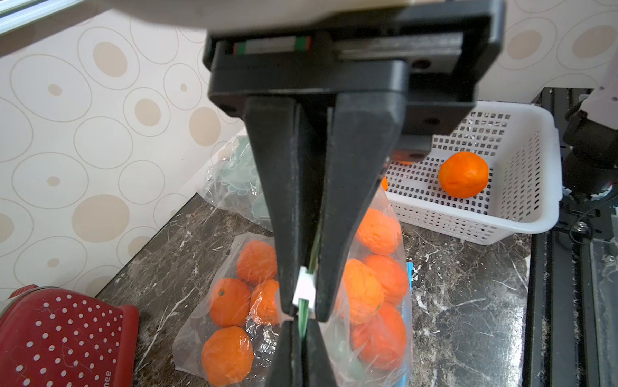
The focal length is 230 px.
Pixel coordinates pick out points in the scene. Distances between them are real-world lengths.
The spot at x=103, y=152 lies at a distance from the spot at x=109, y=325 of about 335 millimetres.
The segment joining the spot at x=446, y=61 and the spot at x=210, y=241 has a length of 543 millimetres.
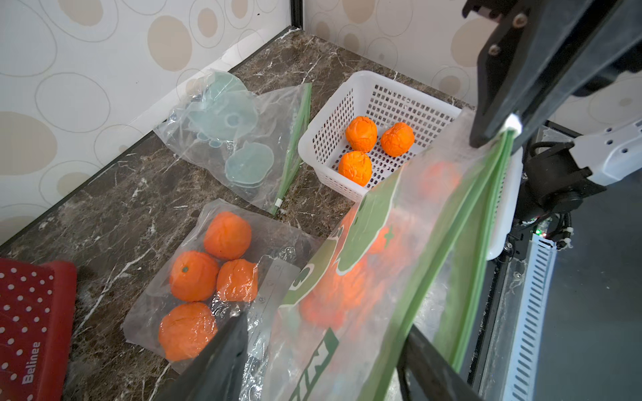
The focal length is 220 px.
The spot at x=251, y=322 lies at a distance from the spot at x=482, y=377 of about 360 millimetres.
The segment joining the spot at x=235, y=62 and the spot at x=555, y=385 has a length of 942 millimetres.
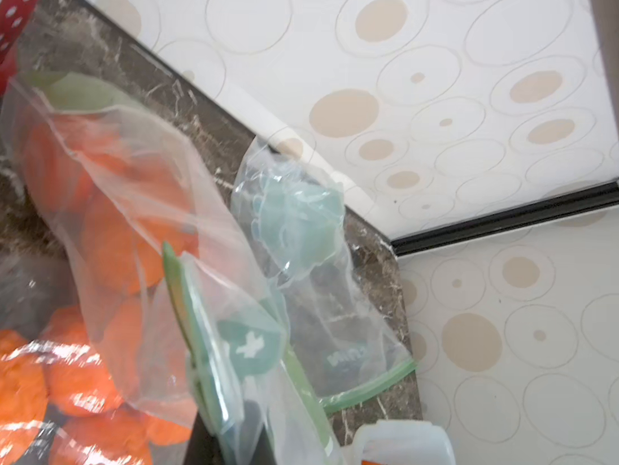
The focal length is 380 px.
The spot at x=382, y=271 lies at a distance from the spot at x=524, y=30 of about 448 millimetres.
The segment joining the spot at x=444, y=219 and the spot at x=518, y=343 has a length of 255 millimetres.
